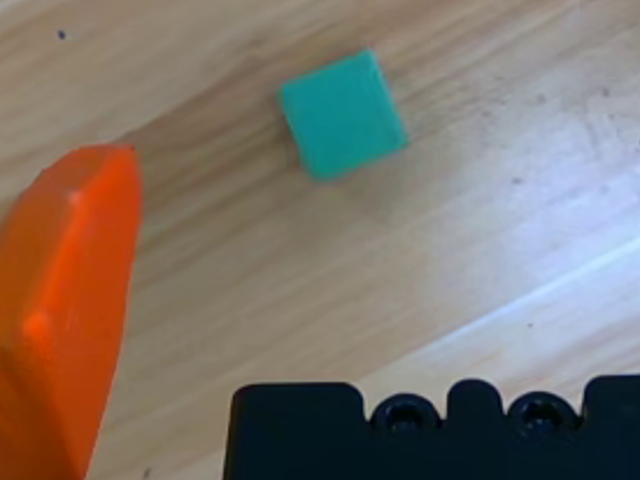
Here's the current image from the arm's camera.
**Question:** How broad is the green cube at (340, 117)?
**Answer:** The green cube at (340, 117): about 4.1 centimetres.

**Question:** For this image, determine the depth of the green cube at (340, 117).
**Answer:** Looks like 34.8 centimetres.

